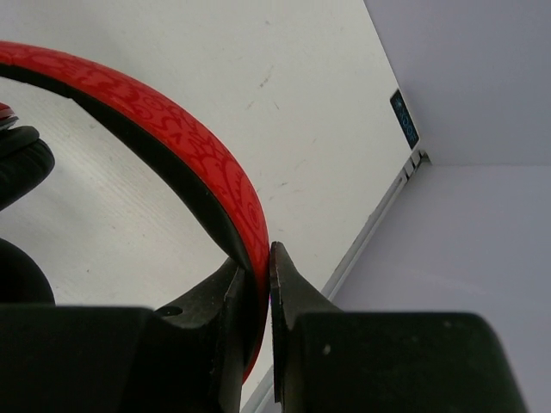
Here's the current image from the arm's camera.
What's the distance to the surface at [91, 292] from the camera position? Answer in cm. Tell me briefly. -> 31.4cm from the camera.
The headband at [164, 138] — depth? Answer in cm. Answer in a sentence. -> It's roughly 9.8cm from the lens.
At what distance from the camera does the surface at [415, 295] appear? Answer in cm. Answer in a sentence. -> It's about 49.1cm away.
